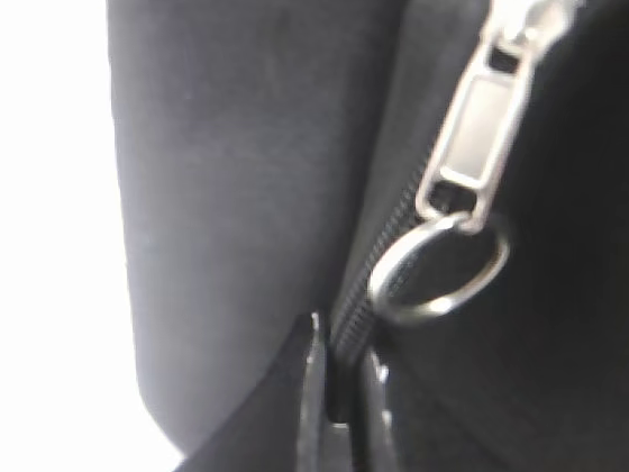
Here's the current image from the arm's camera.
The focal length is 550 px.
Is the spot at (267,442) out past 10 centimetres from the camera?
No

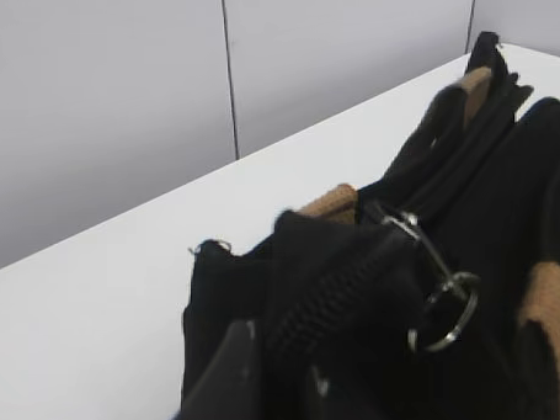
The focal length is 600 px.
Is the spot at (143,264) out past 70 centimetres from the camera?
No

